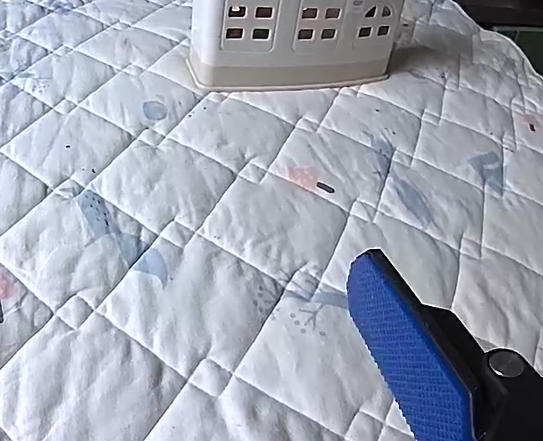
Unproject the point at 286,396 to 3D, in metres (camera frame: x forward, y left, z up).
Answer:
(0.242, -0.010, -0.086)

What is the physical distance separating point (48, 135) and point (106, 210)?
0.297ft

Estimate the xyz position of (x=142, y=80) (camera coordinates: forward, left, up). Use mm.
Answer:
(420, 109, 119)

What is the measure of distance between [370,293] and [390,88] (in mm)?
397

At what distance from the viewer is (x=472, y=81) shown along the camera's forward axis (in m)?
0.52

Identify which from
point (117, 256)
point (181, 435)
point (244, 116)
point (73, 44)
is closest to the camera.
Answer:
point (181, 435)

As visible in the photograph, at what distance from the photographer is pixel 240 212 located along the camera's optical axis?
0.33m

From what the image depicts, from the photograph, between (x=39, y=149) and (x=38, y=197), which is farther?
(x=39, y=149)

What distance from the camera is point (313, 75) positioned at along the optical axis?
44.9 centimetres

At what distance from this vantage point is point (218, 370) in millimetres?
248

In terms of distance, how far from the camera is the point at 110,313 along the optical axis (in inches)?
10.18

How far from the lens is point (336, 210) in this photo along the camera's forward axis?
34.4 cm

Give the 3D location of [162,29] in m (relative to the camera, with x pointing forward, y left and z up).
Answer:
(0.494, 0.108, 0.194)

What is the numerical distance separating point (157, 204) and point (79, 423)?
0.15 meters

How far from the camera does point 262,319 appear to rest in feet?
0.90

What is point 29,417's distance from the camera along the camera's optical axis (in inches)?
8.14

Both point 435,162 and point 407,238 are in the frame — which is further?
point 435,162

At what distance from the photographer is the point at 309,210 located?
0.34 m

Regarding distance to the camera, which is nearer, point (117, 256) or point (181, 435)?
point (181, 435)

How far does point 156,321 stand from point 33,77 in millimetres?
266

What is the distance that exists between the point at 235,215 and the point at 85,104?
166 millimetres

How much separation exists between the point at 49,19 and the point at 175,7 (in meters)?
0.14

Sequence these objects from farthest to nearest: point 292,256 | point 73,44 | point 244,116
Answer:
point 73,44 > point 244,116 > point 292,256
